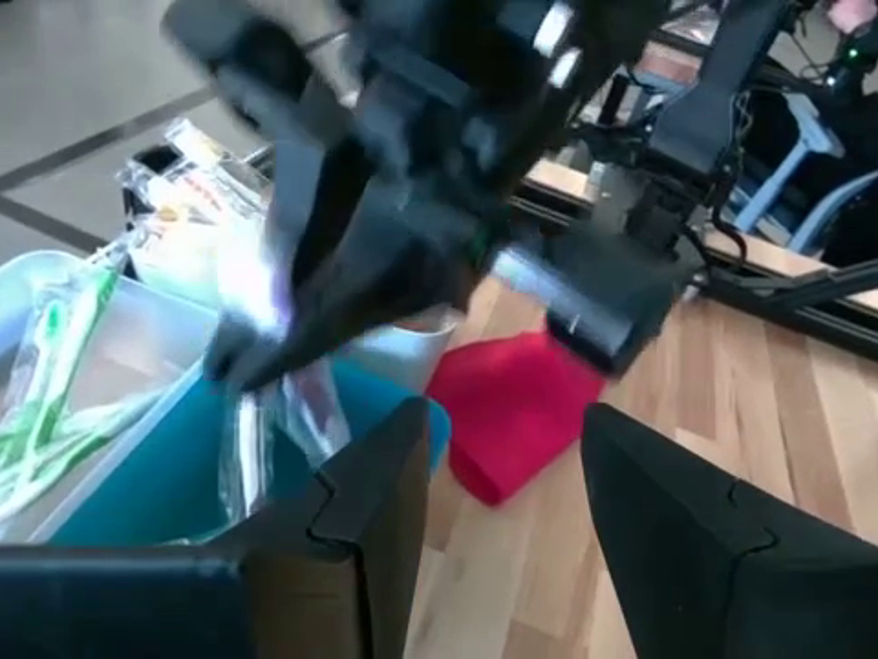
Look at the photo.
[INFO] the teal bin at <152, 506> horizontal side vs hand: Left.
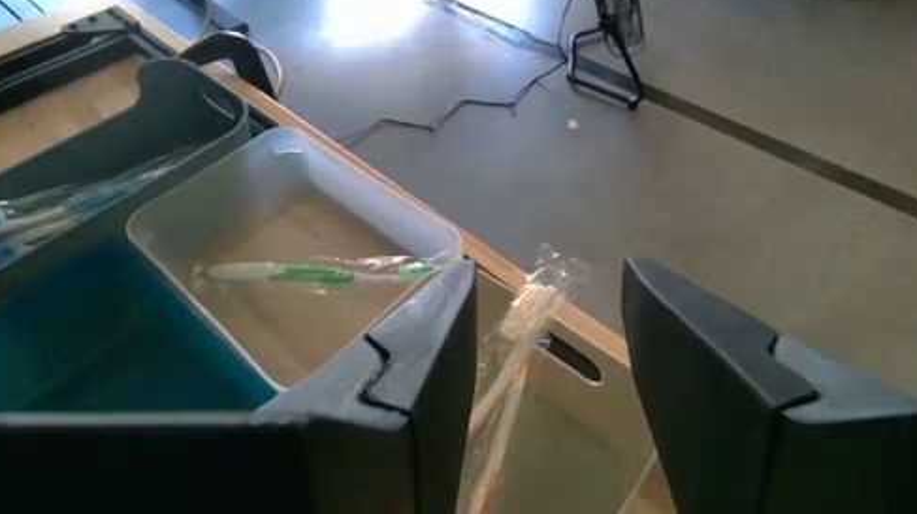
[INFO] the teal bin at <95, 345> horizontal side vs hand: Left.
